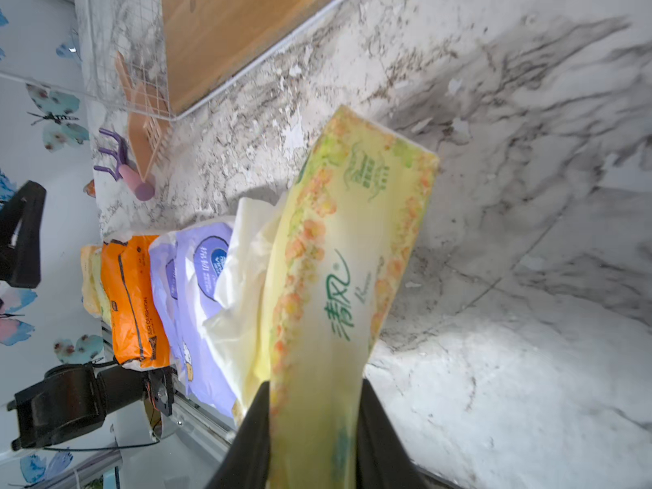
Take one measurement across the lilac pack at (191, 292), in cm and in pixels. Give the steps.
Real size ≈ 13.3 cm
Endpoints: (190, 228), (193, 393)
Size in the image = √((193 - 190)² + (393 - 228)²) = 165 px
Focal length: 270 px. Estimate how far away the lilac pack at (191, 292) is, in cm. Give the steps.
Depth = focal length × real size / size in the image = 270 × 13.3 / 165 = 21.8 cm
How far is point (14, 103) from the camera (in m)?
0.58
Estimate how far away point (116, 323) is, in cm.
33.2
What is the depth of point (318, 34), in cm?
19.4
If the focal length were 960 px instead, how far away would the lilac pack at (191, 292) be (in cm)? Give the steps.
Depth = focal length × real size / size in the image = 960 × 13.3 / 165 = 77.4 cm
